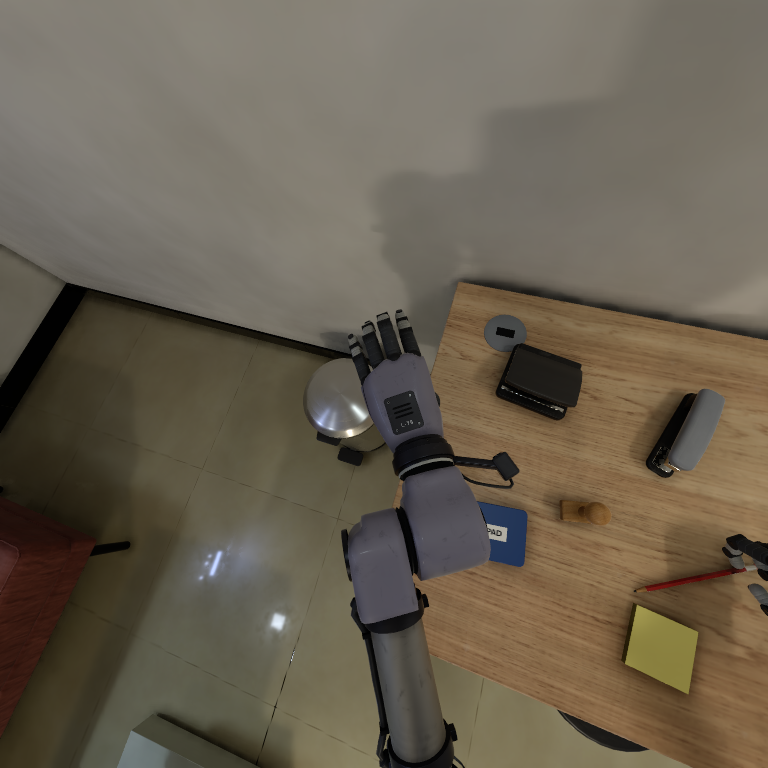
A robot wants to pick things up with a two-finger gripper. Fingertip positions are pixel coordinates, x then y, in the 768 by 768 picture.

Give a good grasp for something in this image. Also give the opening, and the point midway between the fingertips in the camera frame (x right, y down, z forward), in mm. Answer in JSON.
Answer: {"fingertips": [[622, 628], [695, 662]], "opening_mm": 90, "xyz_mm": [372, 354, 473]}

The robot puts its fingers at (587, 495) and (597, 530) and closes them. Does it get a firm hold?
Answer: Yes

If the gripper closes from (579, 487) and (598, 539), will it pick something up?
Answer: Yes

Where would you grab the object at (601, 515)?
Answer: [[590, 494], [593, 532]]

